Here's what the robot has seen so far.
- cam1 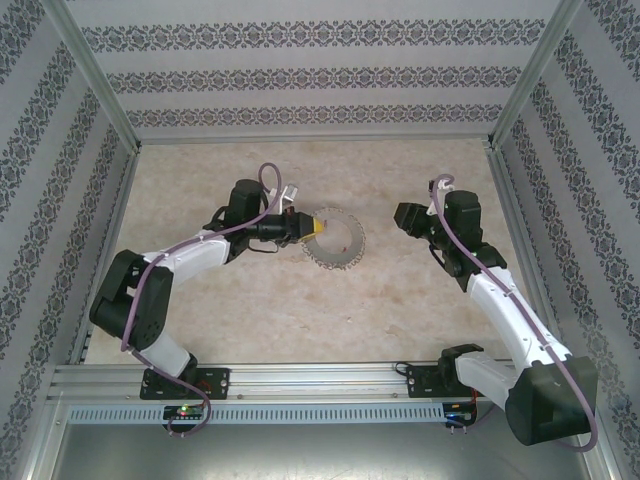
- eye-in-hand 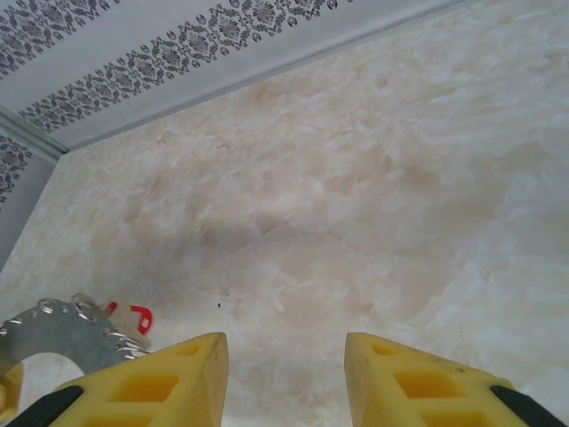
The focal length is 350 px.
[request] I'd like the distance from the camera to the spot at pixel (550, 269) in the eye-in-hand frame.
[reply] approximately 9.5 inches
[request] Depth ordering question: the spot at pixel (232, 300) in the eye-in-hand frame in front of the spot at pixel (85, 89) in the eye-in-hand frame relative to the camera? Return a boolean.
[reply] true
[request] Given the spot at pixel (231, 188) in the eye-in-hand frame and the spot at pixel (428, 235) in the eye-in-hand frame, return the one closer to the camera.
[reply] the spot at pixel (428, 235) in the eye-in-hand frame
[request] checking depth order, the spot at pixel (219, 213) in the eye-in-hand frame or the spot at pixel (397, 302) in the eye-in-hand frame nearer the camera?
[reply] the spot at pixel (397, 302) in the eye-in-hand frame
